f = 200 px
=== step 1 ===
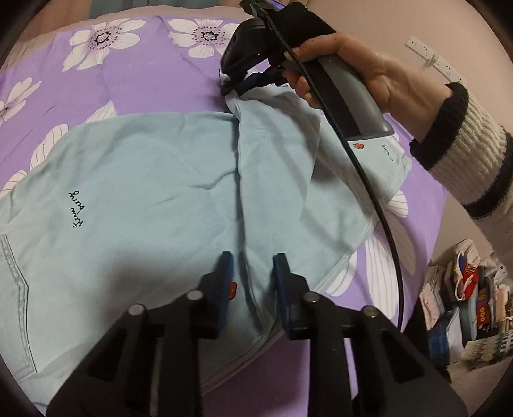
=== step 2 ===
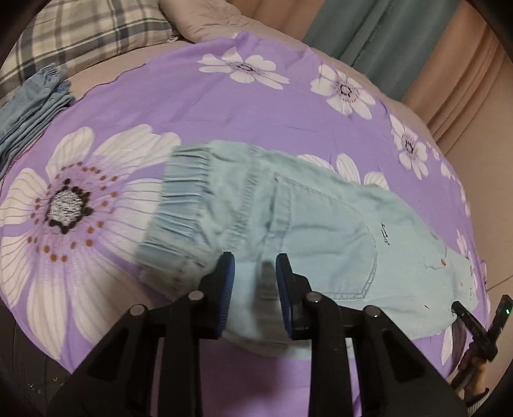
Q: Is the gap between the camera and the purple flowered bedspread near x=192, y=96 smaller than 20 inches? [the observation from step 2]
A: Yes
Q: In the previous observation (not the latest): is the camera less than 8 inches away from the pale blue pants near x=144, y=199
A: Yes
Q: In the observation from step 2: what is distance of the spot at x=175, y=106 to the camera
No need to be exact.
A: 9 inches
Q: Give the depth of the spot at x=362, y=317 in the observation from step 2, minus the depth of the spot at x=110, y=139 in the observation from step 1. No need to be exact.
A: -2 inches
